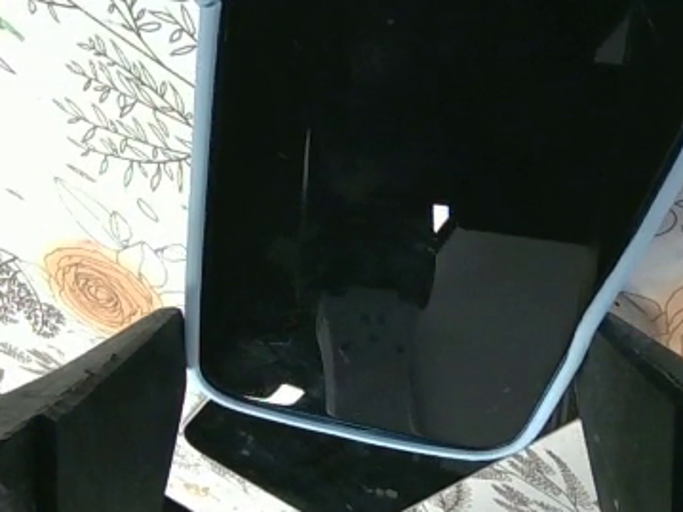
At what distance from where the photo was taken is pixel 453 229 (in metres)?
0.121

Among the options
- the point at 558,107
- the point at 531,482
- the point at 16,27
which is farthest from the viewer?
the point at 531,482

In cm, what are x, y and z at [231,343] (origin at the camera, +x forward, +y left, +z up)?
(14.4, 2.1, -1.7)

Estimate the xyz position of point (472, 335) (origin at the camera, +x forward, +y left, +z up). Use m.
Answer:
(0.132, -0.023, -0.014)

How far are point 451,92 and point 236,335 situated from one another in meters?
0.063

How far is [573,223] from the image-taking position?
11.6 cm

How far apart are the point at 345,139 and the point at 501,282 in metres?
0.036

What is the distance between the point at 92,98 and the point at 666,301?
0.134m

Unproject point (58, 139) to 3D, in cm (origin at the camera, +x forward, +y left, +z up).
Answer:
(18.5, 6.9, 2.8)

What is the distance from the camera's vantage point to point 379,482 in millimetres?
225

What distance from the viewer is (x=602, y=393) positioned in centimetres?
12.3

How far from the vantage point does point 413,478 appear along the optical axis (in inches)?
8.54

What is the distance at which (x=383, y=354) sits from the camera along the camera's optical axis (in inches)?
5.44

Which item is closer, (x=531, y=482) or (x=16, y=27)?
(x=16, y=27)

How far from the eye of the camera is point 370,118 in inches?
4.49

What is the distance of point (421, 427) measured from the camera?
0.147m

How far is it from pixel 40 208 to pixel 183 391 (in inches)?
3.53

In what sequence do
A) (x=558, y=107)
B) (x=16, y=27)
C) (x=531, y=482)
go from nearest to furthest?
1. (x=558, y=107)
2. (x=16, y=27)
3. (x=531, y=482)

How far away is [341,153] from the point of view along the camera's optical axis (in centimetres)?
11.8

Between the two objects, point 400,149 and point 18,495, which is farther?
point 400,149

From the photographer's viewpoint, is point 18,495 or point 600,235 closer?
point 18,495
